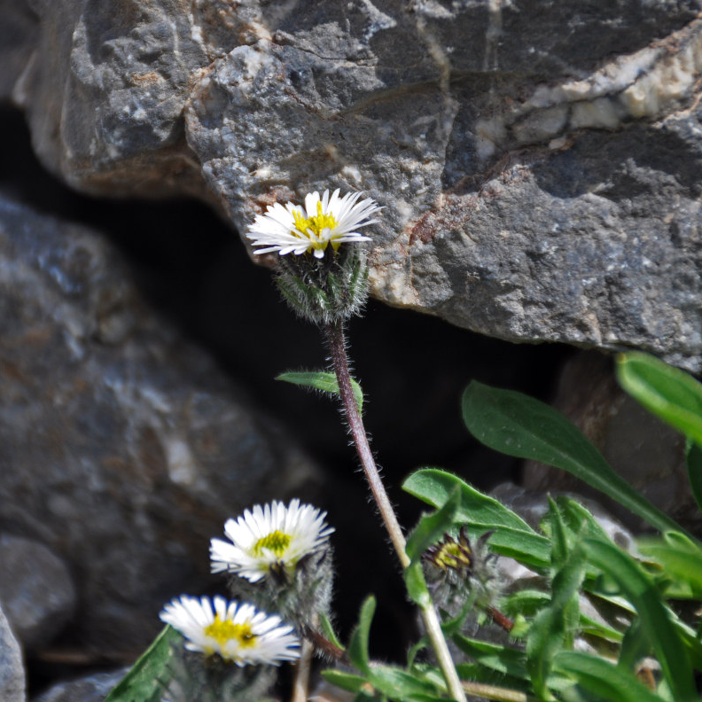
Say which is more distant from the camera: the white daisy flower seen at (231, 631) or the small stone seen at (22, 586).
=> The small stone is farther.
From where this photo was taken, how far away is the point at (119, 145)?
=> 220 mm or so.
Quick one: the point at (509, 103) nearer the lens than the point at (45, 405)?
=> yes
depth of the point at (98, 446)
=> 247 mm or so.
